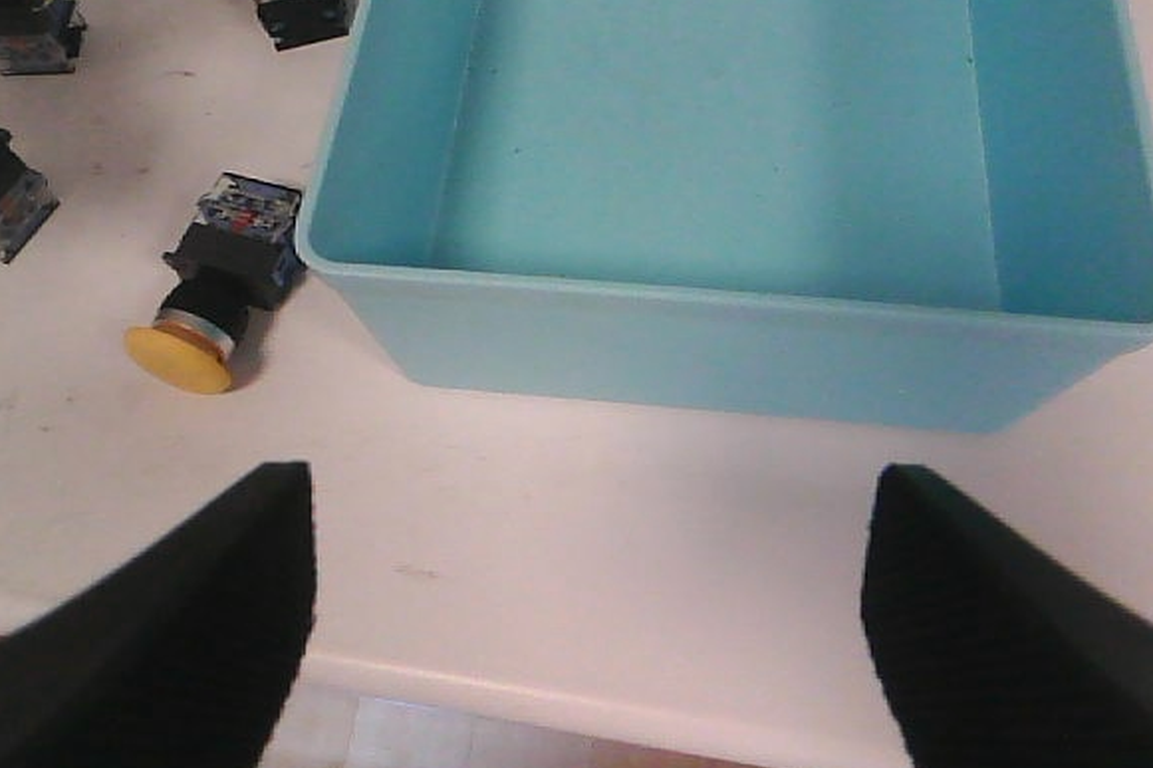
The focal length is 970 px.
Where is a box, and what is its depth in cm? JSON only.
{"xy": [731, 128], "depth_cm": 40.3}
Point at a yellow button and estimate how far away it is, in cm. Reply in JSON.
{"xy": [181, 360], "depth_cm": 33.2}
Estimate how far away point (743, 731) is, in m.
0.30
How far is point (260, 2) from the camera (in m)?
0.41
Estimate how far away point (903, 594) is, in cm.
10.6
